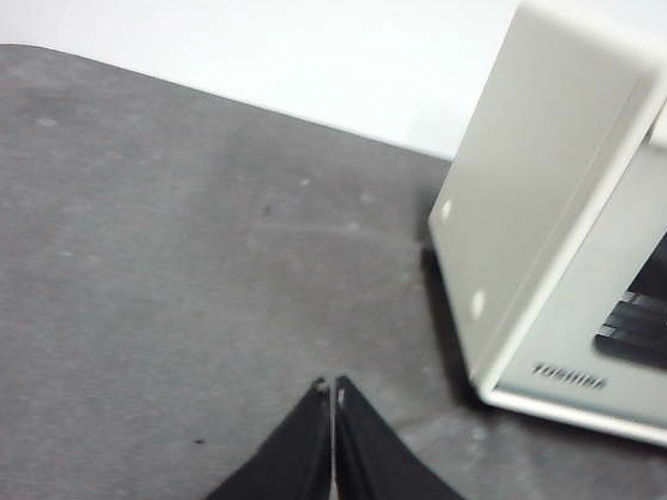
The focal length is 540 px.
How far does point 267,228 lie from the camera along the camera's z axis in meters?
0.432

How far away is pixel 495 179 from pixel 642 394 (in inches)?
5.66

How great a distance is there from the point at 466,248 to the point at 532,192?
79 millimetres

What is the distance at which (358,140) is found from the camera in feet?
2.254

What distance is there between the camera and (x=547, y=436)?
31.4cm

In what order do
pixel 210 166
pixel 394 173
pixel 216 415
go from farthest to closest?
1. pixel 394 173
2. pixel 210 166
3. pixel 216 415

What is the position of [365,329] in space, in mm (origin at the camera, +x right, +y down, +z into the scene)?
(21, 52, 354)

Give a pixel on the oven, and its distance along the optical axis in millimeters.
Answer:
(565, 226), 244 millimeters

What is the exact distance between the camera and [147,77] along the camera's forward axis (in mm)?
661

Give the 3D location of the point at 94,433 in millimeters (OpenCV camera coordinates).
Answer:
(-103, 79, 236)

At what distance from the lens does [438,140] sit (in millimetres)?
709

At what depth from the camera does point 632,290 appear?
25.3 centimetres

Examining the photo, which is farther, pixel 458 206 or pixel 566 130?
pixel 458 206

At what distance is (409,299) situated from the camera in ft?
1.316

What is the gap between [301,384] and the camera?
0.968 ft

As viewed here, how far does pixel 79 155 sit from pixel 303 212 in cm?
18.7

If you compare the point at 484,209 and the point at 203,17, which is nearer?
the point at 484,209

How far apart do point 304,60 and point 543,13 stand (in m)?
0.370
